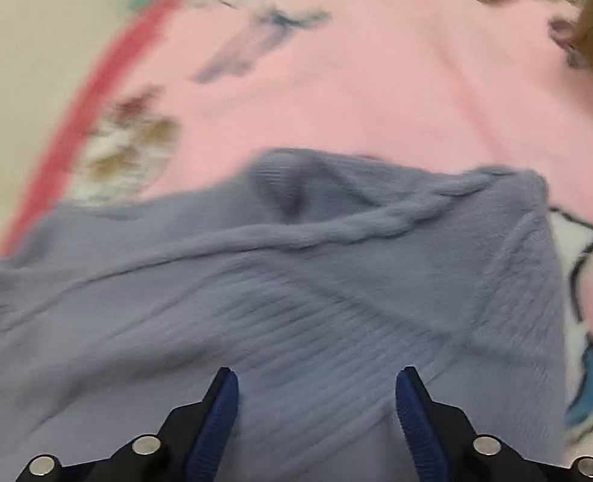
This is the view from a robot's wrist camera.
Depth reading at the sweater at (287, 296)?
Approximately 6.4 inches.
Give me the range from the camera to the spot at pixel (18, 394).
Approximately 6.2 inches.
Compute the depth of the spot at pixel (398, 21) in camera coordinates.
Approximately 13.6 inches.
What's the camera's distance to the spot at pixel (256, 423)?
Approximately 5.5 inches.
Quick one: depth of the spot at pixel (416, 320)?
Approximately 6.0 inches.
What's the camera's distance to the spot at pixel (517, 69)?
Approximately 9.9 inches.
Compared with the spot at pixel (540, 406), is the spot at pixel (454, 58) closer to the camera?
No.
